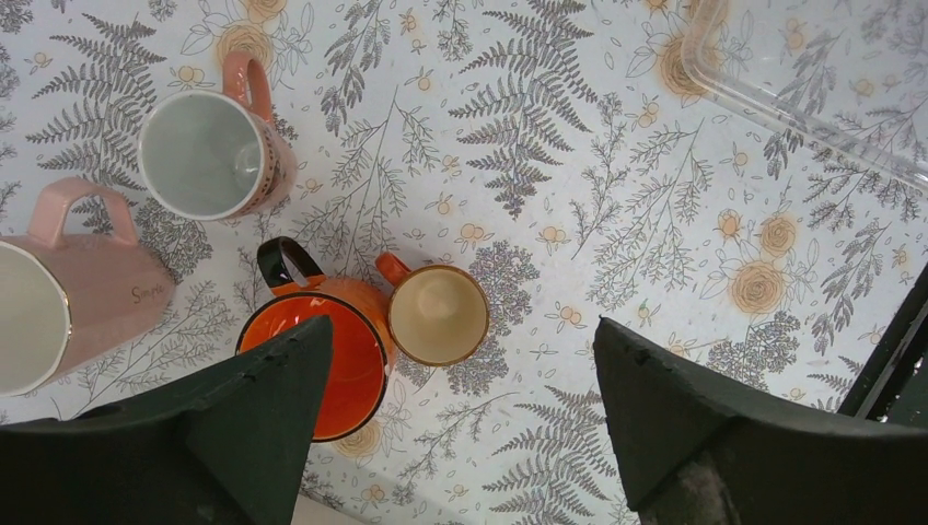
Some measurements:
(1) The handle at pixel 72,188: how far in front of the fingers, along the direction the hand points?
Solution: Something like 10.7 centimetres.
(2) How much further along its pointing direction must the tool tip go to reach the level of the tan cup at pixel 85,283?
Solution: Around 7.2 centimetres forward.
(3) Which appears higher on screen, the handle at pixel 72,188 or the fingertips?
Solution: The handle at pixel 72,188 is higher in the photo.
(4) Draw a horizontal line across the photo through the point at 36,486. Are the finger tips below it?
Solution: Nope.
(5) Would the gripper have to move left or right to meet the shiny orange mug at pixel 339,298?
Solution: That's left.
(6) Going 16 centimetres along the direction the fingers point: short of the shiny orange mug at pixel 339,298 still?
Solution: nope
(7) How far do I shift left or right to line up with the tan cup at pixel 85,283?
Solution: 20.2 centimetres to the left, more or less.
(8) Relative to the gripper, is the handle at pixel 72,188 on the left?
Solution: yep
